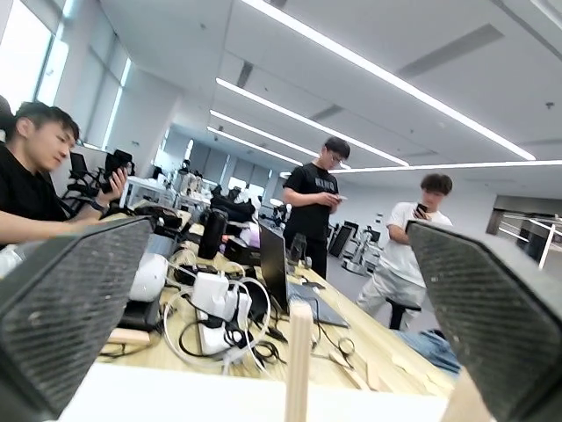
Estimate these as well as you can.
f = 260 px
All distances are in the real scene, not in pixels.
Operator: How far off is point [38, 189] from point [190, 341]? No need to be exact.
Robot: About 86 cm.
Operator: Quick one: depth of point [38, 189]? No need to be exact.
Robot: About 94 cm.
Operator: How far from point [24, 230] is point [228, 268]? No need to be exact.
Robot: About 66 cm.
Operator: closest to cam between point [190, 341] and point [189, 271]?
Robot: Point [190, 341].
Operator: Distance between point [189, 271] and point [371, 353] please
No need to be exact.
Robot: About 60 cm.
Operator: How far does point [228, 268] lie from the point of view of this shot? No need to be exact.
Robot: About 114 cm.
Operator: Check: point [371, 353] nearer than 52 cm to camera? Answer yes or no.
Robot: No.
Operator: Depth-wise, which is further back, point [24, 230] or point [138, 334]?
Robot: Point [24, 230].
